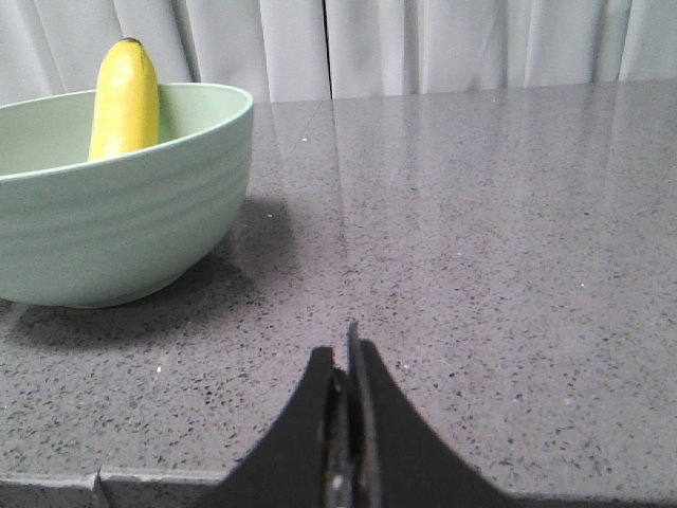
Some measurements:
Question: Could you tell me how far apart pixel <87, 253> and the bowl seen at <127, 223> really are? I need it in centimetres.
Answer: 2.2 cm

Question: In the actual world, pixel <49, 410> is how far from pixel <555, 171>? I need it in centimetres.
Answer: ~38.5 cm

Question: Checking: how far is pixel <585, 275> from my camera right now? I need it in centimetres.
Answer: I'd estimate 28.6 cm.

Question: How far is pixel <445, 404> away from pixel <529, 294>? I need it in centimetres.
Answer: It's about 9.4 cm.

